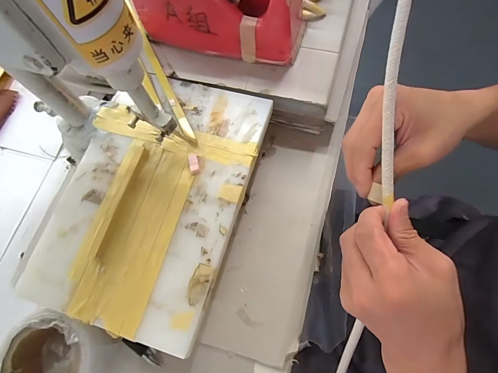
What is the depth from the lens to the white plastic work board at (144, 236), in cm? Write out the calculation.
Edge pixels: (193, 84), (108, 334)
Real size across the view ≈ 30.0 cm
Size in the image = √((193 − 108)² + (334 − 84)²) = 264 px
Focal length ≈ 300 px
Distance = focal length × real size / size in the image = 300 × 30.0 / 264 = 34.1 cm
